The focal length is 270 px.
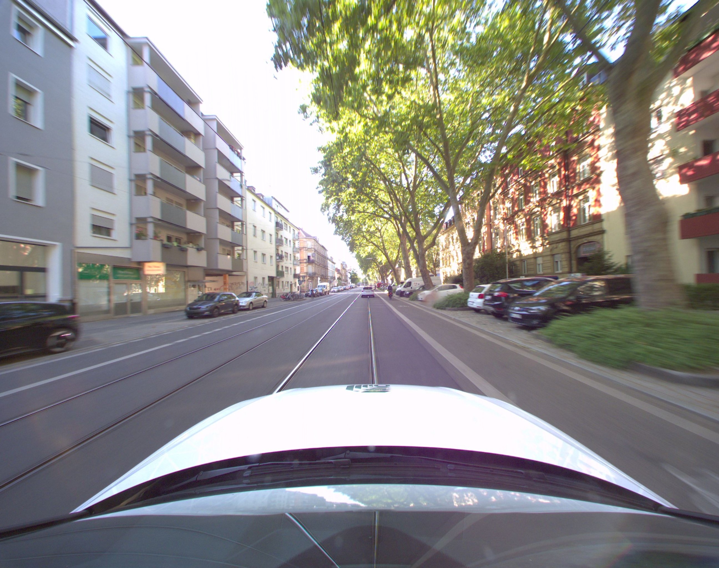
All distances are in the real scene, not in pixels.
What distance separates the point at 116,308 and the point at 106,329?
19.0 feet

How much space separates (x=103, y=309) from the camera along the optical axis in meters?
15.4

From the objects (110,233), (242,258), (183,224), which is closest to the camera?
(110,233)

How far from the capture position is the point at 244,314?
58.4ft

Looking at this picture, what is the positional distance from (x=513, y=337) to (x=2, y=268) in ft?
65.8

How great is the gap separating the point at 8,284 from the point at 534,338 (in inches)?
895

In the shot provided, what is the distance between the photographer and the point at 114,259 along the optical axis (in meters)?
16.0

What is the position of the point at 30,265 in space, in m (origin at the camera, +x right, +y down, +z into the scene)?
(-16.25, -0.80, 13.08)

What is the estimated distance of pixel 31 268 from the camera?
1230 centimetres

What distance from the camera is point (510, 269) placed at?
29769 mm

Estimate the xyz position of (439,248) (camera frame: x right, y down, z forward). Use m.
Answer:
(17.32, -7.68, 61.83)

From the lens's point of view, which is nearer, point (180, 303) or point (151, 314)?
point (151, 314)

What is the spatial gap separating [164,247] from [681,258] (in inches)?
1209

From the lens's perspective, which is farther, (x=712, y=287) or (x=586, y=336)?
(x=712, y=287)

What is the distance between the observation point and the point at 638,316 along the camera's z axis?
5.52 metres

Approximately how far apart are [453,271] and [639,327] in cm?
4952

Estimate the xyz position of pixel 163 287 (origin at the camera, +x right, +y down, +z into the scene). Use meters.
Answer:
(-14.91, 0.38, 19.98)

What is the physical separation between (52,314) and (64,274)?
8.24m

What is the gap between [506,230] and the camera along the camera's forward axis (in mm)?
27509

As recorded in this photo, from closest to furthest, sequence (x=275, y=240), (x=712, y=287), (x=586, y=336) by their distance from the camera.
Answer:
(x=586, y=336), (x=712, y=287), (x=275, y=240)

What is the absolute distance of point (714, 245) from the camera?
1384 cm

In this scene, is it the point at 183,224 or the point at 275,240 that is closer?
the point at 183,224

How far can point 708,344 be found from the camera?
4501 mm
